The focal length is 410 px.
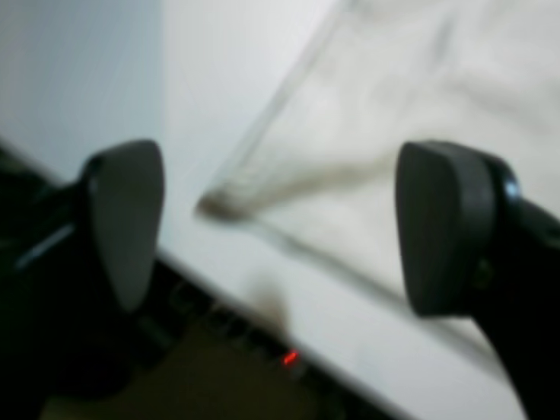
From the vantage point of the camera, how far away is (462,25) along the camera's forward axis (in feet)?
0.656

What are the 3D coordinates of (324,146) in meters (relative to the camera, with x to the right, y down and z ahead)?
(0.021, -0.030, 0.192)

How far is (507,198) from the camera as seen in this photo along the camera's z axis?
71 mm

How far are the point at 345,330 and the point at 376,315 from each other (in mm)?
15

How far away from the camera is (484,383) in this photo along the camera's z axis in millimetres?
181

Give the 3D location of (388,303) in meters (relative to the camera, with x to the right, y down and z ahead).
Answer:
(0.048, 0.041, 0.185)

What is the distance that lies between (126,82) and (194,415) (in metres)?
0.883

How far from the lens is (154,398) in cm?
91.4

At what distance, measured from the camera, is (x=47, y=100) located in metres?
0.192

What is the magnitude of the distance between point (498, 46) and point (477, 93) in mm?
28

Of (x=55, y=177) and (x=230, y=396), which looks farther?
(x=230, y=396)

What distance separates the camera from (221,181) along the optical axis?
19.0cm

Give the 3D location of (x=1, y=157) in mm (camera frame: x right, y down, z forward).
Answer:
(-129, -25, 192)

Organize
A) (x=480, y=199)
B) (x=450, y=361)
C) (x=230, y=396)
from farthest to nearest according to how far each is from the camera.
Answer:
(x=230, y=396) → (x=450, y=361) → (x=480, y=199)

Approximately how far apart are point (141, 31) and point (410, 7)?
0.132m

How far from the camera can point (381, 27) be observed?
19.9 cm

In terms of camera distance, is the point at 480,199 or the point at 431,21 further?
the point at 431,21

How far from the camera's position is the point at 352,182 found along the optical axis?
0.190m

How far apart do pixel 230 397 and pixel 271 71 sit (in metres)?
0.863

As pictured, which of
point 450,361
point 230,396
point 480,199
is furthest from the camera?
point 230,396

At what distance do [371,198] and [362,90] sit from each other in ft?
0.172

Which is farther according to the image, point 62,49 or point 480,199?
point 62,49

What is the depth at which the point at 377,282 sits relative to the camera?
0.186 metres
